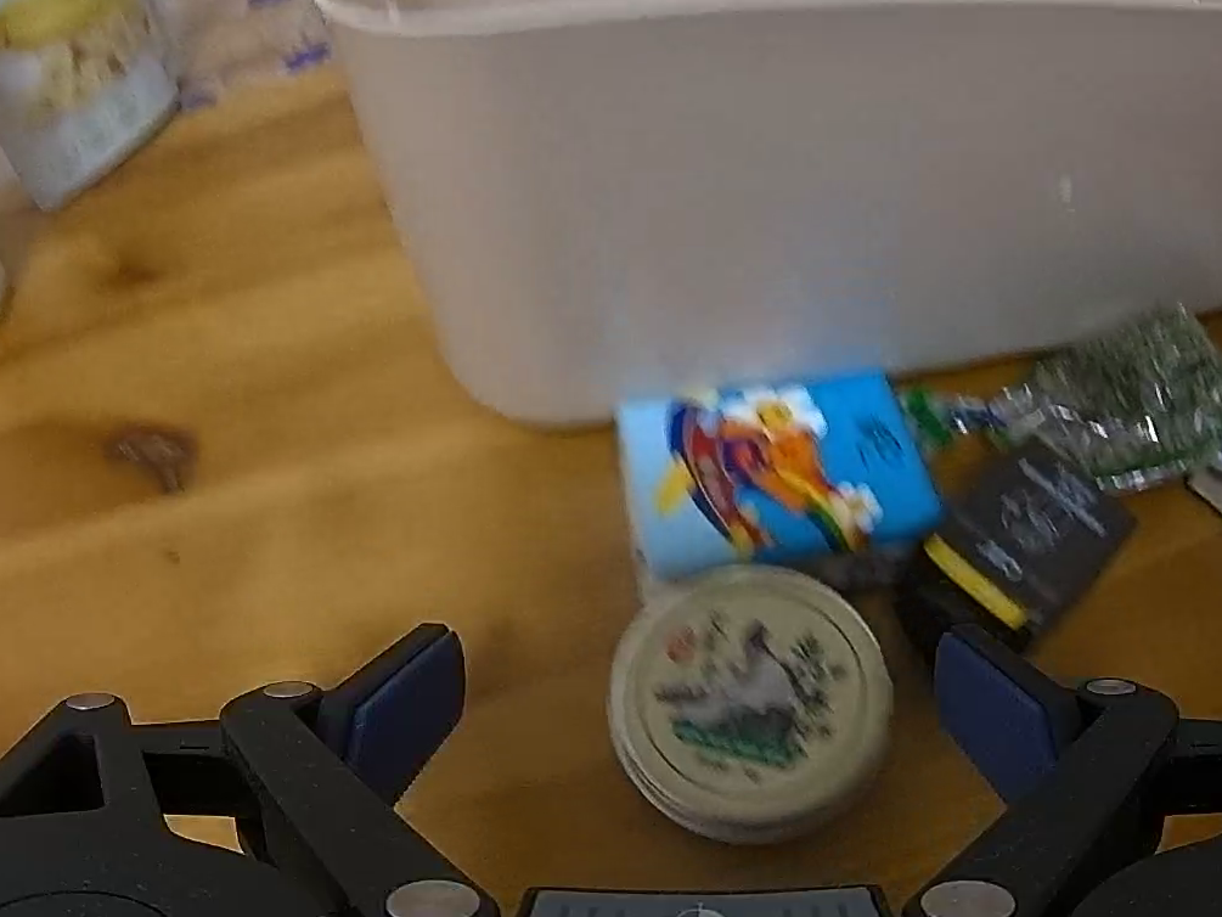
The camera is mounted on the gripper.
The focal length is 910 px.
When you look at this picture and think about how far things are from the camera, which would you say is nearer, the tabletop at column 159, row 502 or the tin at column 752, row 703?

the tin

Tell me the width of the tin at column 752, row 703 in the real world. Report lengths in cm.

5 cm

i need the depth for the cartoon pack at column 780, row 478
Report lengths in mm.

192 mm

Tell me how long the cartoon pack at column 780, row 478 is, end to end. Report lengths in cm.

7 cm

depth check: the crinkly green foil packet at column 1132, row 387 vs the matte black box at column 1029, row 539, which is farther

the crinkly green foil packet

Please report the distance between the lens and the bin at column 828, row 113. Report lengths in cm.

15 cm

